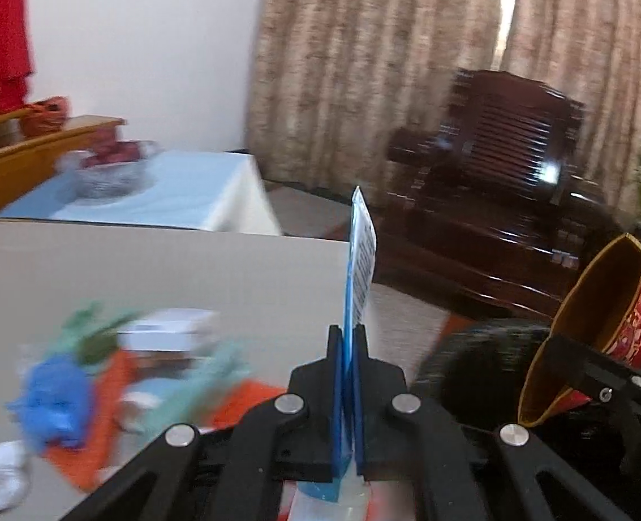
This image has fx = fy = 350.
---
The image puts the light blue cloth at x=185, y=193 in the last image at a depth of 71.4 cm.
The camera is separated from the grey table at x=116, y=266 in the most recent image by 44.2 cm.
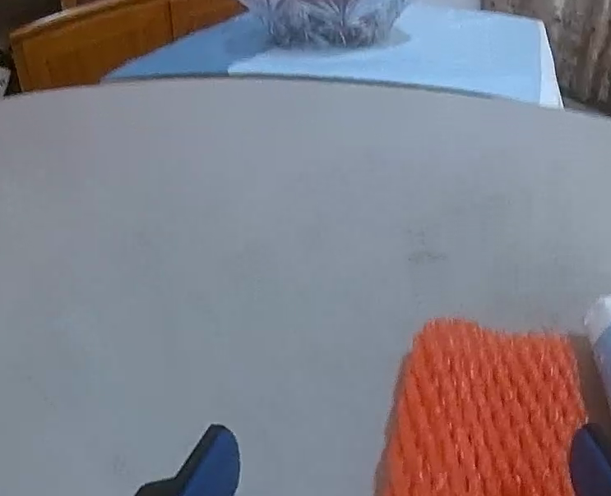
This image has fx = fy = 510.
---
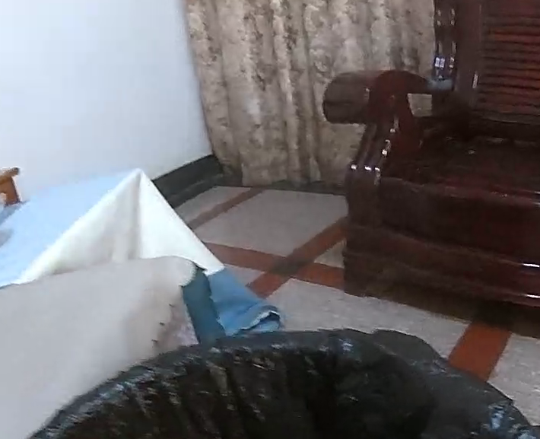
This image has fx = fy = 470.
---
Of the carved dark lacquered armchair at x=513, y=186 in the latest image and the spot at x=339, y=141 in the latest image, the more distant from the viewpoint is the spot at x=339, y=141 in the latest image.
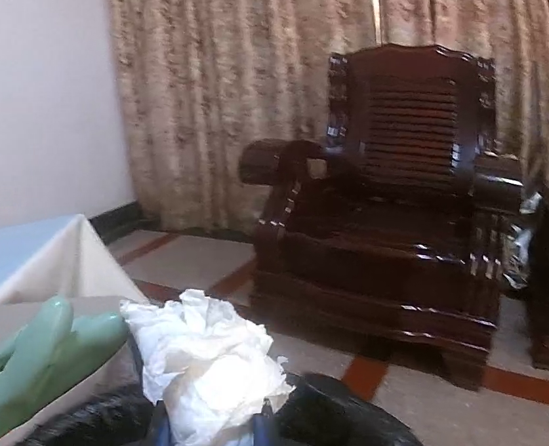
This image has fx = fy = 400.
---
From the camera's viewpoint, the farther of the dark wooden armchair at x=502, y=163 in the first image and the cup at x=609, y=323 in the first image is the dark wooden armchair.
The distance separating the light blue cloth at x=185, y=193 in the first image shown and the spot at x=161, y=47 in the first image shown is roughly 160.3 cm.
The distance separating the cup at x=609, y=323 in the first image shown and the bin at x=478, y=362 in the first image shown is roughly 27.3 cm.
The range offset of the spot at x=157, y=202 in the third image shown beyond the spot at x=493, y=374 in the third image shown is 25.7 cm.
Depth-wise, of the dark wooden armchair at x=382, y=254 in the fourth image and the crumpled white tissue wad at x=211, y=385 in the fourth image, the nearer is the crumpled white tissue wad.
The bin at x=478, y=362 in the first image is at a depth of 35.6 cm.
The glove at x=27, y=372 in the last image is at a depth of 12.9 cm.
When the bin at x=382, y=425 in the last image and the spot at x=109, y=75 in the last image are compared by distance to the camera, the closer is the bin at x=382, y=425 in the last image.
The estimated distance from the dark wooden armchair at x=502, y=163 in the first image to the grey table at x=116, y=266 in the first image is 167.3 cm.
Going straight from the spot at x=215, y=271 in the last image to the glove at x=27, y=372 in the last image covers 177.4 cm.
